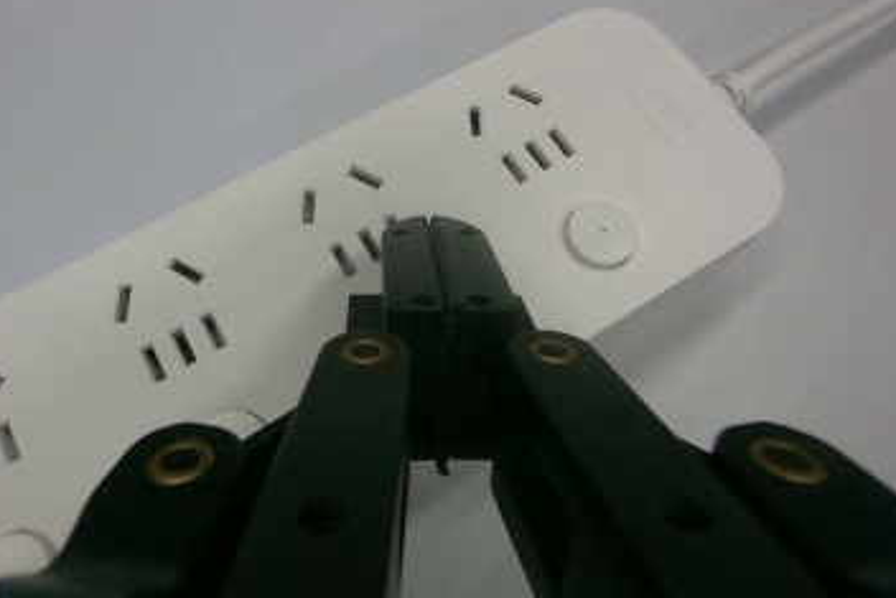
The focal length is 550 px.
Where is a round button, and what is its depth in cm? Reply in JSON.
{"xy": [602, 230], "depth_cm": 11.5}
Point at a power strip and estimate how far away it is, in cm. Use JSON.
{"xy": [574, 146], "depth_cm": 12.4}
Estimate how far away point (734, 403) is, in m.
0.14
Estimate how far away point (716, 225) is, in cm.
11.7
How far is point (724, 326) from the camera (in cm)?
14.1
